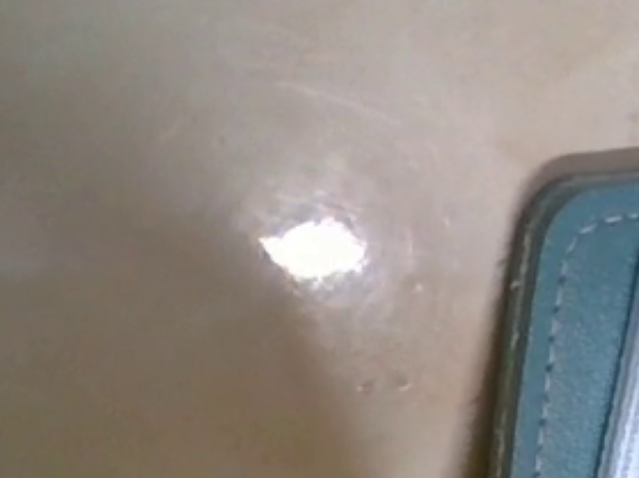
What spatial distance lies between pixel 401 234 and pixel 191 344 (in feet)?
0.062

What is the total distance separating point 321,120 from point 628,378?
0.042 metres

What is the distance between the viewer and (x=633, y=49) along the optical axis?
7.6cm

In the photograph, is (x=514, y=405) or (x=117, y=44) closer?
(x=117, y=44)

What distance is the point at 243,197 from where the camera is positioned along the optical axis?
6.5cm

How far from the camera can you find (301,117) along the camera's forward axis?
0.065 meters

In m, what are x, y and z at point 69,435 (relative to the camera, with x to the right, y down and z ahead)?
(-0.018, 0.015, 0.067)

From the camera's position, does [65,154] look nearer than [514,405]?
Yes

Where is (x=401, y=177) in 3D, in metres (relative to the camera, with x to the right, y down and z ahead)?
(0.006, -0.005, 0.070)

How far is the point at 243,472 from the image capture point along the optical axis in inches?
2.99

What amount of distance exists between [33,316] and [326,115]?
0.96 inches

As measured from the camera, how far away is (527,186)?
7.7 cm

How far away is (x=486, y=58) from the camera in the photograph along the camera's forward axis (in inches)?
2.73

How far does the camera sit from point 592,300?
80 mm

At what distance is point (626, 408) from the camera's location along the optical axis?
0.283 feet

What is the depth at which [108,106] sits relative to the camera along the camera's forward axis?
0.058m

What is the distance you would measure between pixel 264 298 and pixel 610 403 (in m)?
0.038

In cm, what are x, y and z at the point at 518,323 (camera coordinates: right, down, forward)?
(1.8, 0.8, 8.0)
